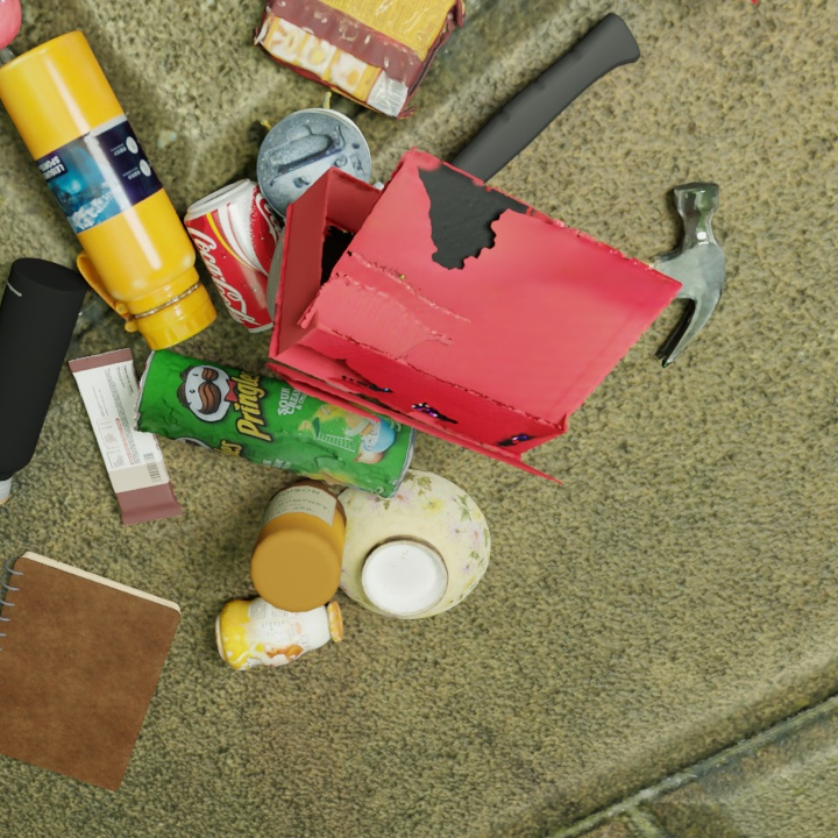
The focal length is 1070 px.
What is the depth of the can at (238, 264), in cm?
81.5
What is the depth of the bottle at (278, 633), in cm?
94.2
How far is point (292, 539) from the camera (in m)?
0.81
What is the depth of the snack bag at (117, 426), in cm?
91.6
